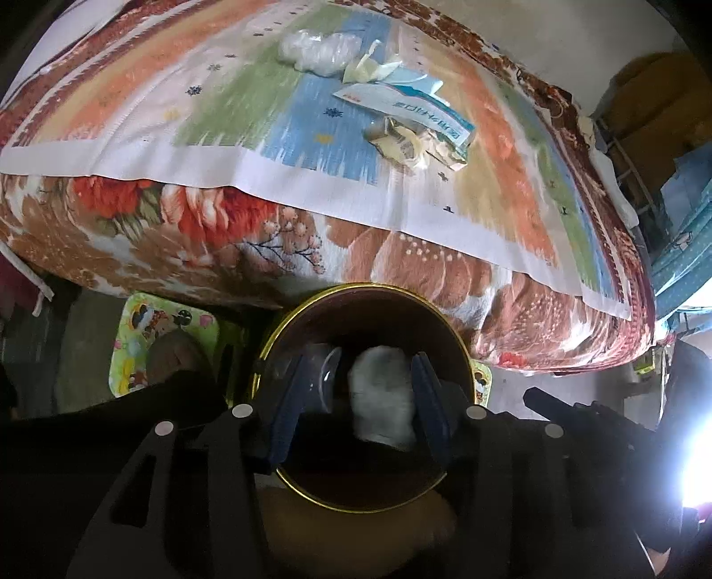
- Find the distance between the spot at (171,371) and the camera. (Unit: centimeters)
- 34.2 centimeters.
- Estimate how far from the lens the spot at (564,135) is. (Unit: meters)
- 0.730 meters.
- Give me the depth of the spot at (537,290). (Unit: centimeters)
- 31.8 centimeters.
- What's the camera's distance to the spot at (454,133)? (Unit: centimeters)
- 27.8 centimeters.
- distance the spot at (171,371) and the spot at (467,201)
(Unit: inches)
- 19.1 inches.
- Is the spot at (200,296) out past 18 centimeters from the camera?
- Yes.
